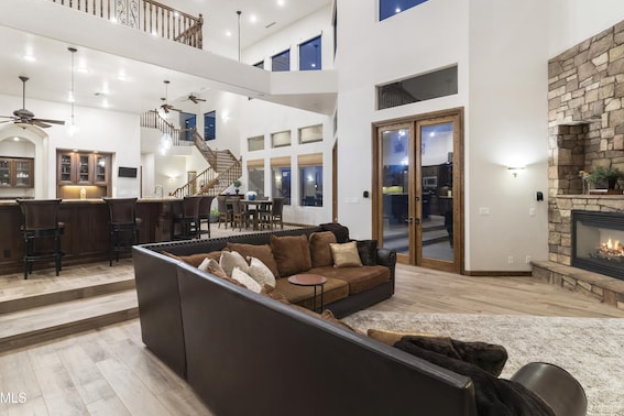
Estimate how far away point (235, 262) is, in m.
3.11
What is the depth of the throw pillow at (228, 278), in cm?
258.8
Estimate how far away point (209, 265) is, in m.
2.68
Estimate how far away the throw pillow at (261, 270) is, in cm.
333.8
